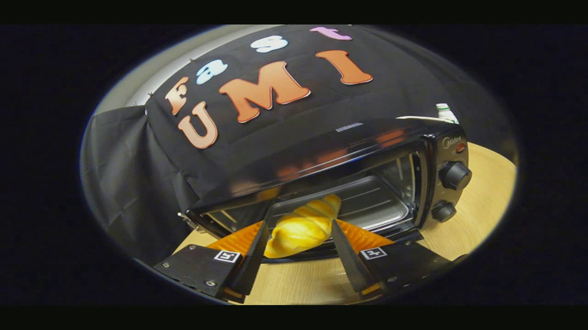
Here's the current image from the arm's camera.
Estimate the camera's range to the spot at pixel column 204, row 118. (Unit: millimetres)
Roughly 673 mm.

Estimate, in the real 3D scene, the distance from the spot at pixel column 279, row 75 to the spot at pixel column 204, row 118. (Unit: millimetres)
Roughly 483 mm.

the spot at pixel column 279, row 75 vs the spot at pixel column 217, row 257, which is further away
The spot at pixel column 279, row 75.

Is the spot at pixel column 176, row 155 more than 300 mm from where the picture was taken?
Yes.

